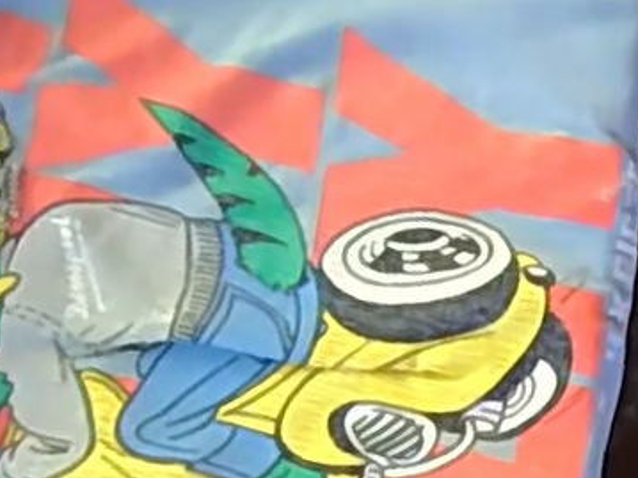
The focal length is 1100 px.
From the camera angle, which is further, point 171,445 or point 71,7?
point 71,7

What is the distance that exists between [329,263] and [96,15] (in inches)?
3.03

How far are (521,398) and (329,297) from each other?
0.044m

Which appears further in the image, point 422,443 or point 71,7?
point 71,7

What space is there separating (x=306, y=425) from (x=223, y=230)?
0.045 meters

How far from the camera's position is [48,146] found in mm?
244

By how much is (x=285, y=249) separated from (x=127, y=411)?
4.6cm

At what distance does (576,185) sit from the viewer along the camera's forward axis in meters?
0.228

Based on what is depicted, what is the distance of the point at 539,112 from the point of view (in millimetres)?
233

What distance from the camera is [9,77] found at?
0.248 metres

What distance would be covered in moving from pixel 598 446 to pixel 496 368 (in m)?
0.026

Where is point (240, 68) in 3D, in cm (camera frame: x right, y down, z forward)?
(-1.7, -3.7, 24.2)

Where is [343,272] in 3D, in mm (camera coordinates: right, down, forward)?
(5, 7, 231)

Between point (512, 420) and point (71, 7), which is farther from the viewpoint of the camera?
point (71, 7)

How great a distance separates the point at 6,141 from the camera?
24.7 cm

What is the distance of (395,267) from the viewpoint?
230 mm

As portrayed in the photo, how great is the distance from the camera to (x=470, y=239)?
230 mm

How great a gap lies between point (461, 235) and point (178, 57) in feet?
0.245

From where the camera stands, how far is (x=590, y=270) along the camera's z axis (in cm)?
22.5

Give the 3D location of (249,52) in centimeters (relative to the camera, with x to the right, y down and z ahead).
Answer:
(-1.5, -4.1, 24.3)

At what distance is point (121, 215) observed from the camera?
0.240 metres
